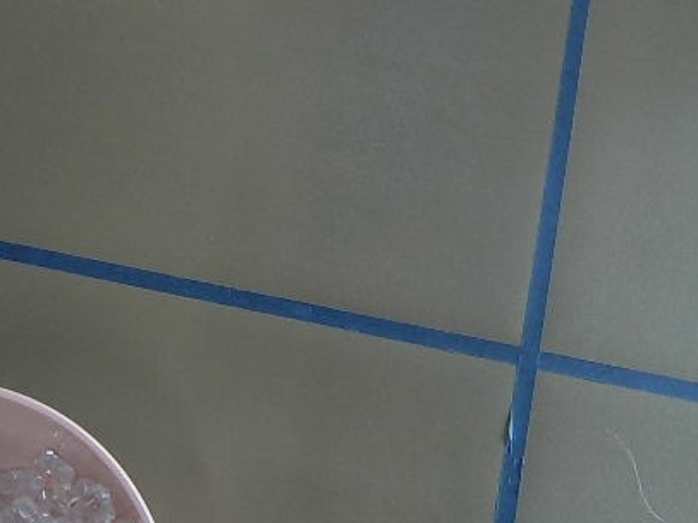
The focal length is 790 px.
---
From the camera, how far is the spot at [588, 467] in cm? 40.1 centimeters
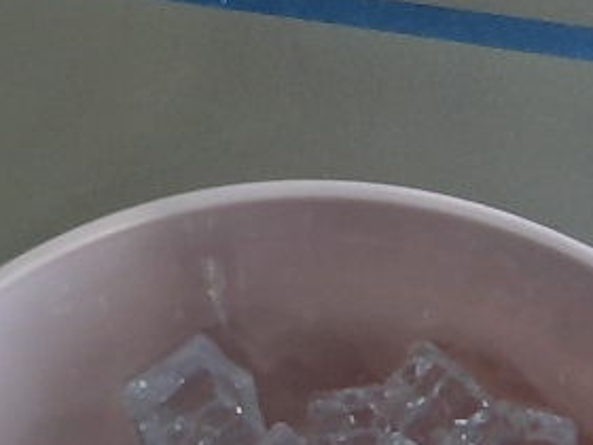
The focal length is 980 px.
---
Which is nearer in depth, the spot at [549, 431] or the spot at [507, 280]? The spot at [507, 280]
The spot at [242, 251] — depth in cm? 18.6 centimeters
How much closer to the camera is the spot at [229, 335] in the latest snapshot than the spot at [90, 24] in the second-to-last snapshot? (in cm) 25.2 centimeters
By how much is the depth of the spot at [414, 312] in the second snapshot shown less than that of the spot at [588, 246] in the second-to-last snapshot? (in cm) 23.2 centimeters
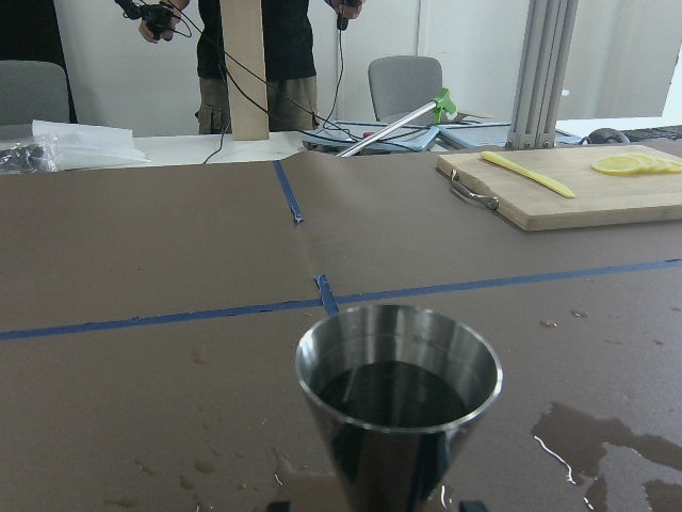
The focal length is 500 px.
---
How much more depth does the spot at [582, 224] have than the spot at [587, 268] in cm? 7.3 centimeters
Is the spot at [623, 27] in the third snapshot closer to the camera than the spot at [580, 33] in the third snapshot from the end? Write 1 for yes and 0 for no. 0
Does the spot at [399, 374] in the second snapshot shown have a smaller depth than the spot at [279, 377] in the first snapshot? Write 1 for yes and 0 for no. 1
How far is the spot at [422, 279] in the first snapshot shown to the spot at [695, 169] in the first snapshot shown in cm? 16.7 centimeters
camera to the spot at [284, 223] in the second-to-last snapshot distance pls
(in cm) 17.9 centimeters
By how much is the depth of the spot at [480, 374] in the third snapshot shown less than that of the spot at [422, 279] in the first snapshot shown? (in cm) 27.2 centimeters
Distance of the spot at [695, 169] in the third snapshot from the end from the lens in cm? 45.5 centimeters
